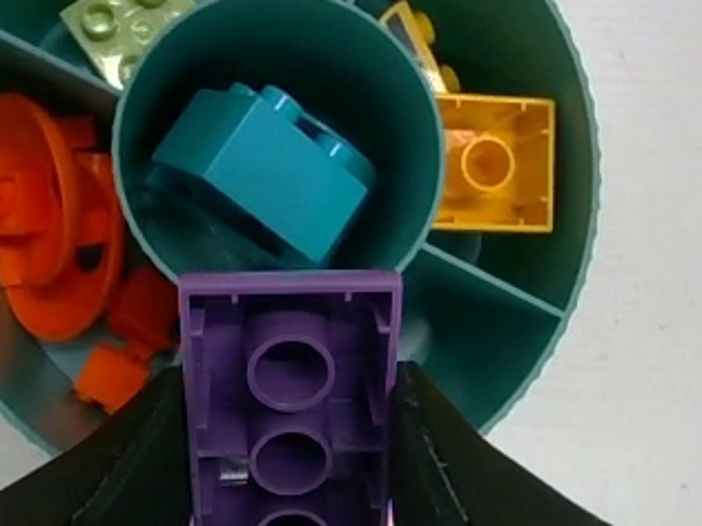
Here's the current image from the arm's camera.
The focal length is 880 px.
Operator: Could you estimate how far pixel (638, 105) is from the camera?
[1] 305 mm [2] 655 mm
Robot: 1
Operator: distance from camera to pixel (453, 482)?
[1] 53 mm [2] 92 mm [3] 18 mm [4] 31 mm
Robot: 2
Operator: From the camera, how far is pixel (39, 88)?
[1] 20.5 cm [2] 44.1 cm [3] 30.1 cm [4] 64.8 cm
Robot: 1
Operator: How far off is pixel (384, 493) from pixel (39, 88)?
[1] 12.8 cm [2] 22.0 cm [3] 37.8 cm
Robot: 1
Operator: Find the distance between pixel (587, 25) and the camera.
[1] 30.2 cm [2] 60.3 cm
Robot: 1
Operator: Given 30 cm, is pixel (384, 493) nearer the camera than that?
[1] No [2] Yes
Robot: 2
